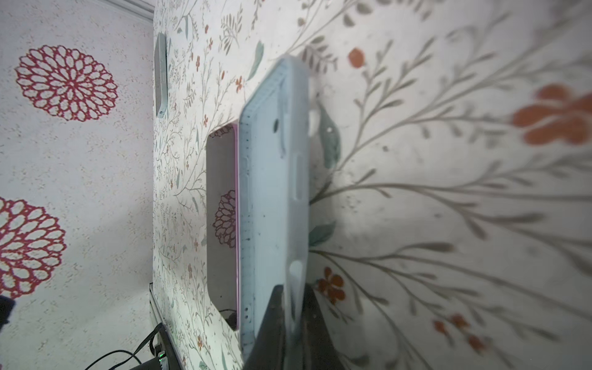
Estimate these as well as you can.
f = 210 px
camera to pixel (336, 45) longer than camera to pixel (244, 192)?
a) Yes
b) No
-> b) No
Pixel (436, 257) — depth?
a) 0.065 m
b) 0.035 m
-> a) 0.065 m
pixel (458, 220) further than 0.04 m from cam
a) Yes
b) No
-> a) Yes
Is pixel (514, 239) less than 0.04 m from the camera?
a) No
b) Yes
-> a) No
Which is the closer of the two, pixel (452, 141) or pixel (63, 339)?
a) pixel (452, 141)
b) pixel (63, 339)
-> a) pixel (452, 141)
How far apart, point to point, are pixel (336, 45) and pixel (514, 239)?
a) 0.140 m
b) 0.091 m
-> b) 0.091 m
